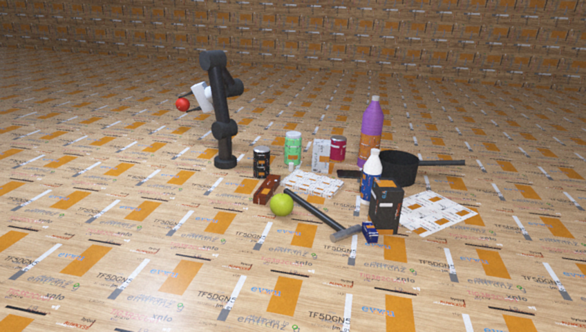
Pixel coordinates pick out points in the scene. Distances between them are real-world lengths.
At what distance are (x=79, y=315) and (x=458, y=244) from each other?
1.028 metres

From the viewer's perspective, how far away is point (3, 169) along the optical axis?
4.934 ft

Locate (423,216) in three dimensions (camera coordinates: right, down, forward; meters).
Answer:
(0.449, 0.172, 1.308)

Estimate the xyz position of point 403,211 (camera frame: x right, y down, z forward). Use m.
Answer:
(0.385, 0.158, 1.333)

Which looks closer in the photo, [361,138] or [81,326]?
[81,326]

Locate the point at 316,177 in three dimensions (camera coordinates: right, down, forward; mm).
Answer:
(95, 46, 1526)

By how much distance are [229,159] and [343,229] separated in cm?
64.7

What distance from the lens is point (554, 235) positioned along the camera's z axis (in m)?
1.230

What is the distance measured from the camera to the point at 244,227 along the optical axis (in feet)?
3.920

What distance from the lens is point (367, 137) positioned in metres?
1.610

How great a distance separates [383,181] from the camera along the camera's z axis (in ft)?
3.900

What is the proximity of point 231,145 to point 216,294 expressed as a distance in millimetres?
781

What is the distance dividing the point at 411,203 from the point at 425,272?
15.65 inches

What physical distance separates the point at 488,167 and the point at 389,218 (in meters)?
0.846

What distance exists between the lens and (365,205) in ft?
4.456

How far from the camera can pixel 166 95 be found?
2756 millimetres

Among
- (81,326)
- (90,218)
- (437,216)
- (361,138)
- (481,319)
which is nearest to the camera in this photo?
(81,326)

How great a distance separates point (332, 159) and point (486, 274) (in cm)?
82.8

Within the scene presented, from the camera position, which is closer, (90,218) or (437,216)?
(90,218)

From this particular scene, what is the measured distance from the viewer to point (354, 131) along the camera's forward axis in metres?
2.163

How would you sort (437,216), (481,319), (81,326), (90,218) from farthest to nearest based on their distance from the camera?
(437,216) > (90,218) > (481,319) > (81,326)

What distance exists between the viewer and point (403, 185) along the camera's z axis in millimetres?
1509

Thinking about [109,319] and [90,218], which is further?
[90,218]
